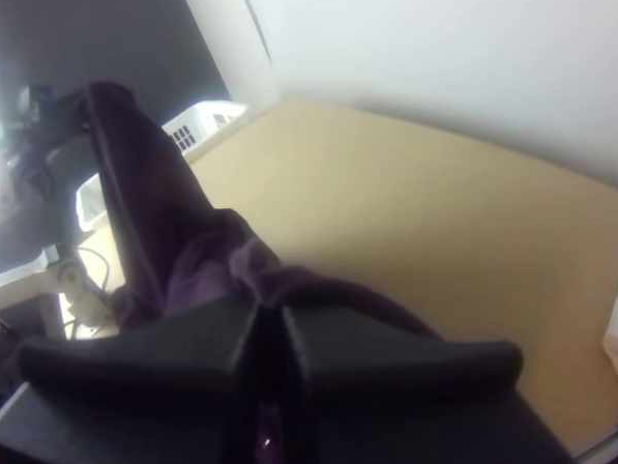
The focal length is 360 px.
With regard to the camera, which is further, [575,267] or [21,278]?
[21,278]

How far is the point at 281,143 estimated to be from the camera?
2.493 ft

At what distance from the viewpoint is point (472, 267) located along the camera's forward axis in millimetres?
406

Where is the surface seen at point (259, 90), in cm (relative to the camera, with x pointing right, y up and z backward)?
(-22.0, 64.3, -152.0)

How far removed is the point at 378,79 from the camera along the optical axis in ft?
3.02

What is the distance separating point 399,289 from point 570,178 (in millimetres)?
330

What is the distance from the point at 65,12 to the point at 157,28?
478mm

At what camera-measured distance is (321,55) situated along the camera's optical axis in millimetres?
1035

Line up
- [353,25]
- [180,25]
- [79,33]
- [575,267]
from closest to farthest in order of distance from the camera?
[575,267]
[353,25]
[79,33]
[180,25]

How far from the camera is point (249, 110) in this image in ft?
2.99

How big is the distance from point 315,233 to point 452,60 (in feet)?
1.72

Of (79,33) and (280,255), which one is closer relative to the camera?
(280,255)

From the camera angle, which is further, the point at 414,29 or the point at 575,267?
the point at 414,29

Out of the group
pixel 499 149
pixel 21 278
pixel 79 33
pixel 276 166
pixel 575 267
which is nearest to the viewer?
pixel 575 267

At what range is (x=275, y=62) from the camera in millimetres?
1262

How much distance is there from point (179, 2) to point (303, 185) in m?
1.45

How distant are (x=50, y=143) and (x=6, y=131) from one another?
0.262 feet

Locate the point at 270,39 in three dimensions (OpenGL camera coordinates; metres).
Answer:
(-0.131, 0.709, -1.176)

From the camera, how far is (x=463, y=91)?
0.73 meters

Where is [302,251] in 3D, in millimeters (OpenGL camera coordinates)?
(-9, -28, -514)

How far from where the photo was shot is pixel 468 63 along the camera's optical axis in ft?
2.18

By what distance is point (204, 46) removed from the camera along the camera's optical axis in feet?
5.25

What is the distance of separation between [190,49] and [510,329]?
5.920ft
